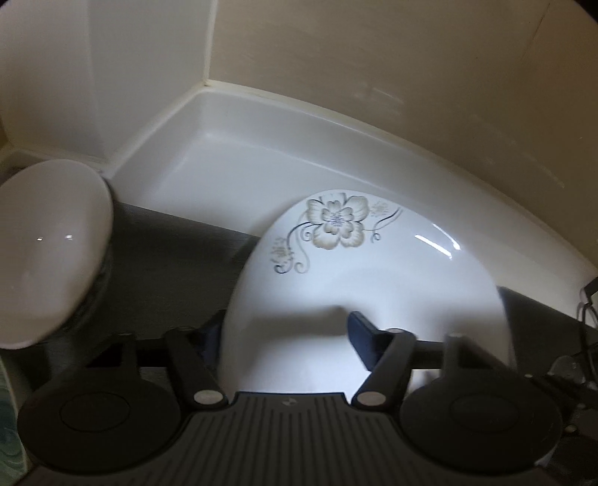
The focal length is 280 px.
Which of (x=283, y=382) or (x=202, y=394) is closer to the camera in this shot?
(x=202, y=394)

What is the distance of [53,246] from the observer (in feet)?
0.417

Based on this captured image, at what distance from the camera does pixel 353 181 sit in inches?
10.36

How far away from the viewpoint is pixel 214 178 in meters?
0.229

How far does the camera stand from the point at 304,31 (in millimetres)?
182

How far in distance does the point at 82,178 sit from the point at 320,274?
162mm

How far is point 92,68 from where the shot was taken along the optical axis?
96 millimetres

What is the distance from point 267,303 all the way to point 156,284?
7.0 cm

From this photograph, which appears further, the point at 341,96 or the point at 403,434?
the point at 341,96

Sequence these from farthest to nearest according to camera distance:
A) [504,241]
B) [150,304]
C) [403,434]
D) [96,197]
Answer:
1. [504,241]
2. [150,304]
3. [96,197]
4. [403,434]

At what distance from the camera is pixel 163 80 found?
6.49 inches

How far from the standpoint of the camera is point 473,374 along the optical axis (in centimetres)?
6.1

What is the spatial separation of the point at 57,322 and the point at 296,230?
15.2cm

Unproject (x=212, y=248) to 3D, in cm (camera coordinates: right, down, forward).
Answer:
(-5.2, -0.1, 17.8)

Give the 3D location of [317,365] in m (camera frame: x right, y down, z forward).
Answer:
(0.015, 0.069, 0.154)

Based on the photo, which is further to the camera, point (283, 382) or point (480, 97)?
point (480, 97)

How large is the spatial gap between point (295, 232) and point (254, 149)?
0.393 ft

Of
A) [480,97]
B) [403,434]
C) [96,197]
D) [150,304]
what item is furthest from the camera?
[480,97]

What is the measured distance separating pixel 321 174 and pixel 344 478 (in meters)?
0.250

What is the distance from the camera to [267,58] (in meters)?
0.207

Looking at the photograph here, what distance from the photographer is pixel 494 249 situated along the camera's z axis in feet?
0.899

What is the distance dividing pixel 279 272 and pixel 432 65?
0.215 meters

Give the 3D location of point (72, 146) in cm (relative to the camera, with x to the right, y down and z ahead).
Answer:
(-14.8, -6.9, 13.6)
